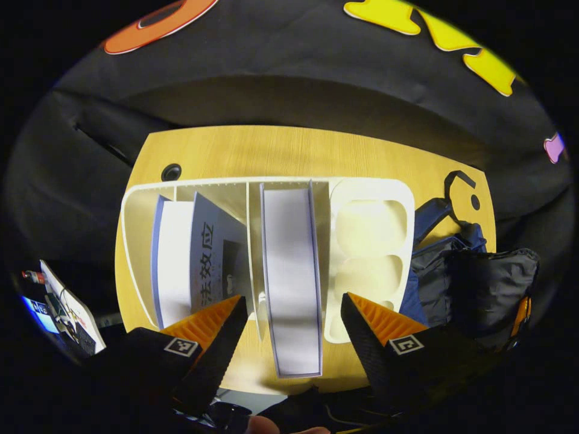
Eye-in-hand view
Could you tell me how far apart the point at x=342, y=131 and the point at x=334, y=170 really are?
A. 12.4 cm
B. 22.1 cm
A. 12.4 cm

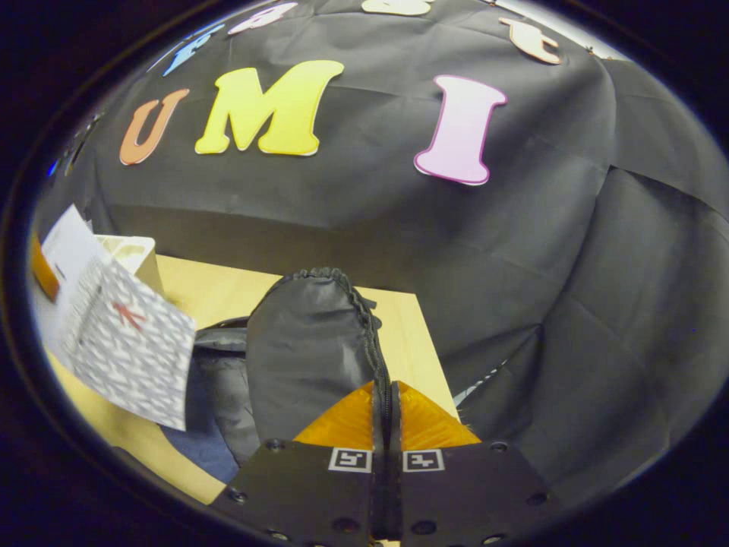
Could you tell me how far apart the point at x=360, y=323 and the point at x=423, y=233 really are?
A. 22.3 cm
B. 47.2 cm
B. 47.2 cm

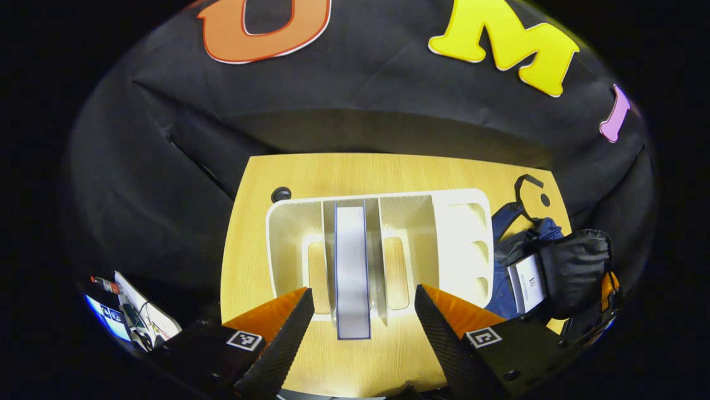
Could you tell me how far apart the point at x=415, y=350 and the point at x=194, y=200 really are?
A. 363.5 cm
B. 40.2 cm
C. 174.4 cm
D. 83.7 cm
D. 83.7 cm

